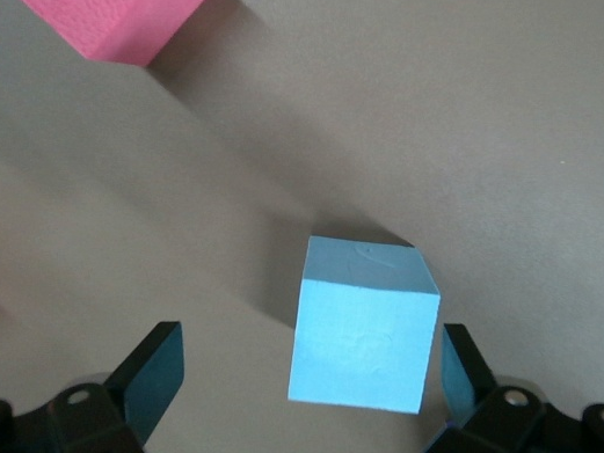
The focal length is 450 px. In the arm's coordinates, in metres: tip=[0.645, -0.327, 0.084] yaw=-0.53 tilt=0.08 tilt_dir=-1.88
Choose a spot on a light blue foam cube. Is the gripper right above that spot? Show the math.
Light blue foam cube: pixel (364, 322)
Spot straight below the gripper: (314, 312)
Error right in the picture ~ 0.021 m
Error up in the picture ~ -0.006 m
Picture right, in the arm's axes = (cos(yaw), sin(yaw)) = (cos(-0.53), sin(-0.53)) = (0.863, -0.506)
Picture up, in the arm's axes = (-sin(yaw), cos(yaw)) = (0.506, 0.863)
Move = error right * picture right + error up * picture up = 0.021 * (0.863, -0.506) + (-0.006) * (0.506, 0.863) = (0.015, -0.016) m
Goal = tip + move = (0.645, -0.327) + (0.015, -0.016) = (0.660, -0.343) m
Length of the move = sqrt(0.015**2 + (-0.016)**2) = 0.022 m
Lined up (within 0.02 m)? 0.022 >= 0.02, so no
